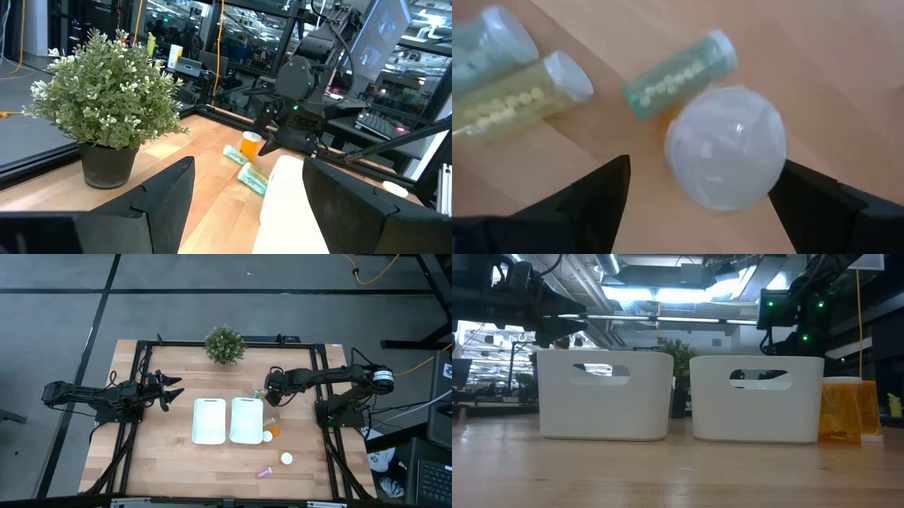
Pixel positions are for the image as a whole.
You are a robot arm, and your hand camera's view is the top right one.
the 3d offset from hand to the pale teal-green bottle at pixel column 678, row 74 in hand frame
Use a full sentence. Seen from the gripper's frame, the fingertips reach the pale teal-green bottle at pixel column 678, row 74 by moving 10 mm left, 38 mm up and 37 mm forward.
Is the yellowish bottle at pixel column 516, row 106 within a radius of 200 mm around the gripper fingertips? yes
